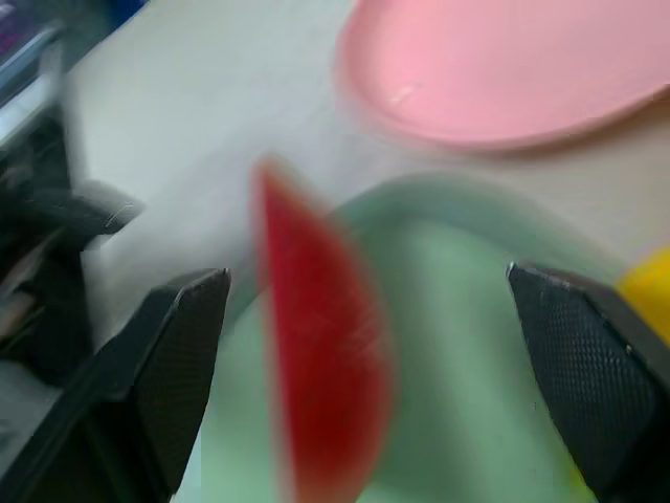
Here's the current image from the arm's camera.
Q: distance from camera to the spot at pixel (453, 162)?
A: It's about 20.0 centimetres away.
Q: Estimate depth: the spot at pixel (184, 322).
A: 7.2 centimetres.
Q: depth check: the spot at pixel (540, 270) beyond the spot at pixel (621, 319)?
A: yes
